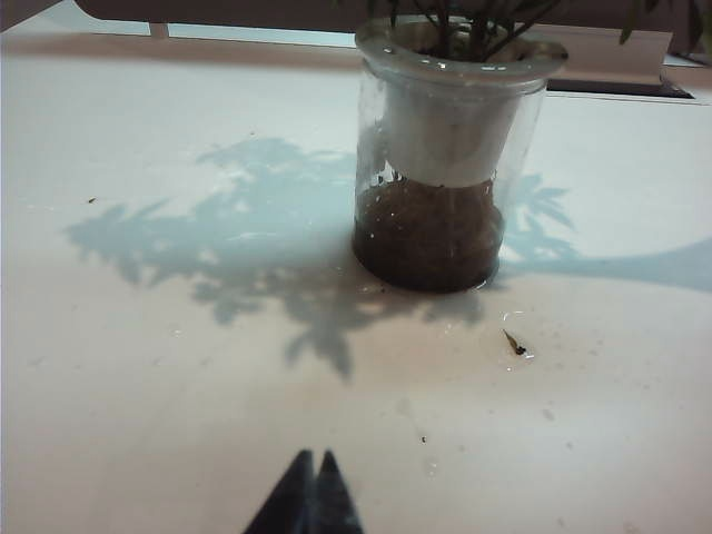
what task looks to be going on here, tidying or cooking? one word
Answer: Tidying
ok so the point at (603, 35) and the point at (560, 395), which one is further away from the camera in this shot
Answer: The point at (603, 35) is the farther one.
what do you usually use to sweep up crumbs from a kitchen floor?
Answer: A broom and dustpan
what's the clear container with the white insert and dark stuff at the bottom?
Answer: It's a clear plant pot with a white inner cup.
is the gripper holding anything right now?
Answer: No, it's empty.
